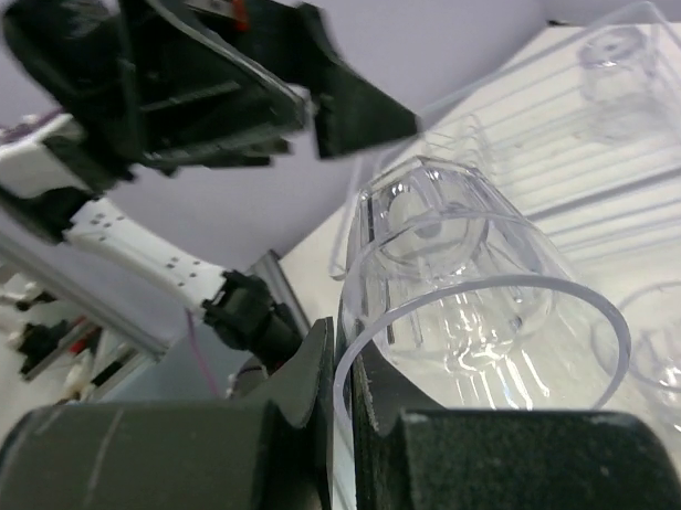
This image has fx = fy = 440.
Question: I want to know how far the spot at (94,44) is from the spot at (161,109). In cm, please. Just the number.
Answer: 11

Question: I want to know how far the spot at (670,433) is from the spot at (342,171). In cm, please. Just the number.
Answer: 68

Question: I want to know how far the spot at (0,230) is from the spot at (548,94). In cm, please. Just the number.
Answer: 89

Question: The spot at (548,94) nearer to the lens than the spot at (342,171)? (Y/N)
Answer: Y

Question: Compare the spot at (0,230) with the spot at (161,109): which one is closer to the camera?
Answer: spot at (161,109)

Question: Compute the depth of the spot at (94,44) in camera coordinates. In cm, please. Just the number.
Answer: 26

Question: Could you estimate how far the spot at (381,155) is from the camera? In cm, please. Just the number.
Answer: 87

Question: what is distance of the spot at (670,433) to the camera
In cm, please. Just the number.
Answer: 31

